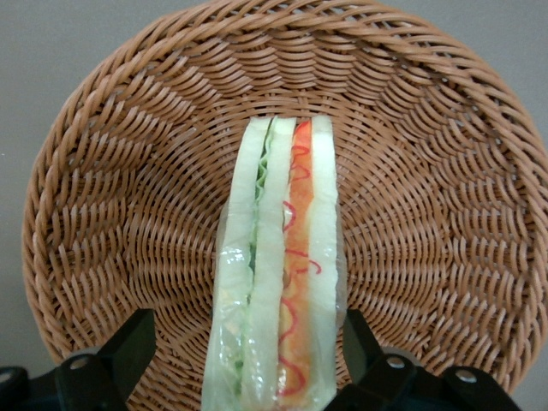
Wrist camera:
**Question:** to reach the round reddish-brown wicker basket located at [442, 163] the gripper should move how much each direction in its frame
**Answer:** Right 111 mm, up 74 mm and forward 46 mm.

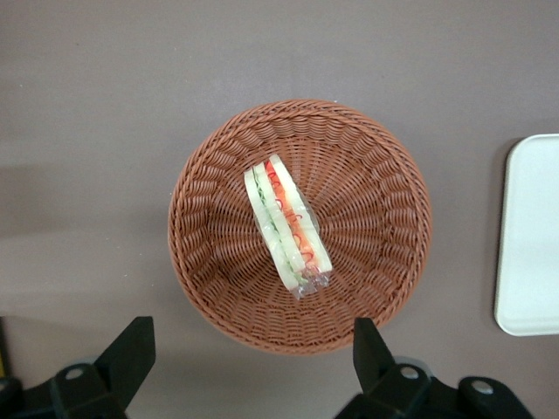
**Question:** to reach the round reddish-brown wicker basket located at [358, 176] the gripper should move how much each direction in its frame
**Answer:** Right 105 mm, up 56 mm and forward 252 mm.

